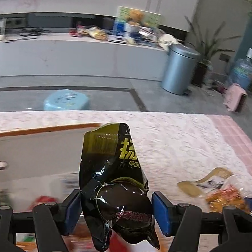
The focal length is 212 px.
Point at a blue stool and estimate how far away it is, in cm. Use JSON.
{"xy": [66, 99], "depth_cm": 109.0}
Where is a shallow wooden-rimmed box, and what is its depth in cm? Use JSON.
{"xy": [28, 160], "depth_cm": 34.4}
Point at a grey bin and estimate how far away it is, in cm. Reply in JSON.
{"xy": [179, 68], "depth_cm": 162.2}
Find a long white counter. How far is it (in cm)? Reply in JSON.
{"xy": [33, 55], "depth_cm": 144.8}
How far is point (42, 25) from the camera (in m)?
1.56
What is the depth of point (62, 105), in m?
1.04
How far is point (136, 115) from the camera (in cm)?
60.9
